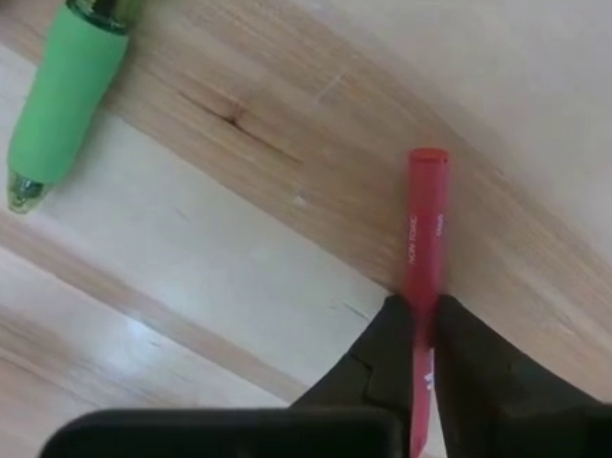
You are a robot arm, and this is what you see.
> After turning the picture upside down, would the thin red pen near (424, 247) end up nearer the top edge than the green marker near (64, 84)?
Yes.
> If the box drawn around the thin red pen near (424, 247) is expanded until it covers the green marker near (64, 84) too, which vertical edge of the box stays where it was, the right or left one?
Right.
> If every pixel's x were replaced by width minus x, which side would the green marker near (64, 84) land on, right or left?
Right.
